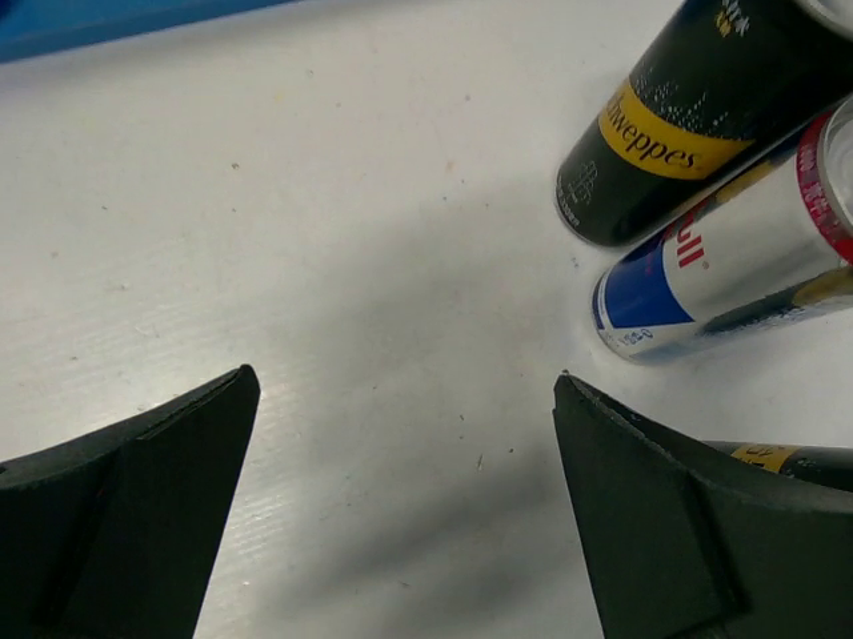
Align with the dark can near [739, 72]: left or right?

right

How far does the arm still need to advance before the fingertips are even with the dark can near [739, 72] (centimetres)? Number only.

6.3

